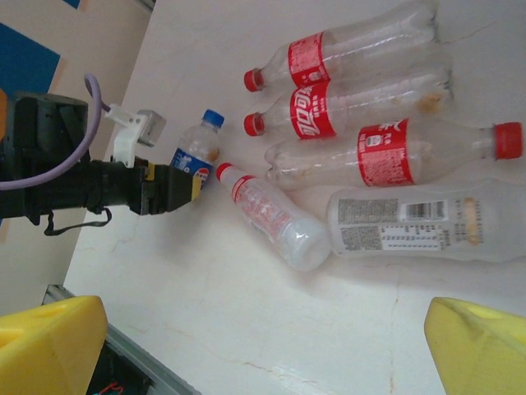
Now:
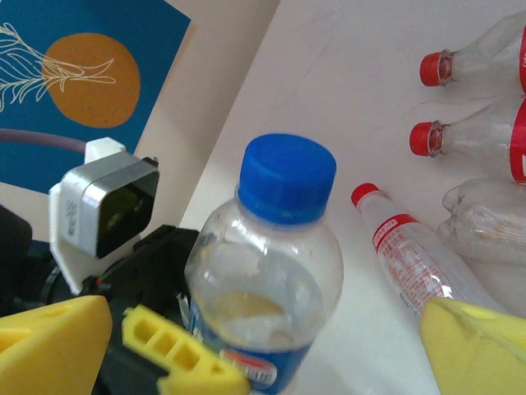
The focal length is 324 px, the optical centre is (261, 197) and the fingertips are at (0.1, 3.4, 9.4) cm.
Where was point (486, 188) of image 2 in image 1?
[286, 145]
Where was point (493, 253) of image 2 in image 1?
[296, 182]
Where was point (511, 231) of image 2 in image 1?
[302, 166]
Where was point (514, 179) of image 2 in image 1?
[300, 138]
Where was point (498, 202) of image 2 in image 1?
[293, 151]
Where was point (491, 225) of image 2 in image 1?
[292, 165]
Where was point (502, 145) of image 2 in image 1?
[288, 118]
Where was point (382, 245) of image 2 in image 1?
[237, 197]
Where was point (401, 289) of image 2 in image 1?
[250, 218]
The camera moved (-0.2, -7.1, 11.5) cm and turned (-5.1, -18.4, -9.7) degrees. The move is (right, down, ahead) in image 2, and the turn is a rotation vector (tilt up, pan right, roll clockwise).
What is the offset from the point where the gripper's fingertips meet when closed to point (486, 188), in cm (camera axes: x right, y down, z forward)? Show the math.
Match in image 1: (286, 145)
Lens distortion: small
Without the rotation = (286, 145) rotated by (5.1, 18.4, 9.7) degrees = (411, 124)
Disparity in x = 411 - 486 = -75 px
Pixels from centre = 411 - 261 = 150 px
Depth = (focal length * move right - pixels from centre * move ahead) / disparity = (324 * (-0.2) - 150 * 11.5) / (-75) = (-64.8 - 1725) / (-75) = -1789.8 / (-75) = 23.9 cm
Right of the camera ≈ 16.8 cm
Down from the camera ≈ -0.7 cm
Offset = (right, down, depth) - fingertips = (16.8, -0.7, 23.9) - (0.1, 3.4, 9.4) = (16.7, -4.1, 14.5) cm
Between the fingers? no
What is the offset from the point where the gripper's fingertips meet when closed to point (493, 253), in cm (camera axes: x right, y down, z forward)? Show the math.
Match in image 1: (296, 182)
Lens distortion: small
Without the rotation = (296, 182) rotated by (5.1, 18.4, 9.7) degrees = (414, 166)
Disparity in y = 166 - 253 = -87 px
Pixels from centre = 166 - 197 = -31 px
Depth = (focal length * move down - pixels from centre * move ahead) / disparity = (324 * (-7.1) - (-31) * 11.5) / (-87) = (-2300.4 - (-356.5)) / (-87) = -1943.9 / (-87) = 22.3 cm
Right of the camera ≈ 16.2 cm
Down from the camera ≈ 3.9 cm
Offset = (right, down, depth) - fingertips = (16.2, 3.9, 22.3) - (0.1, 3.4, 9.4) = (16.1, 0.5, 12.9) cm
Between the fingers? no
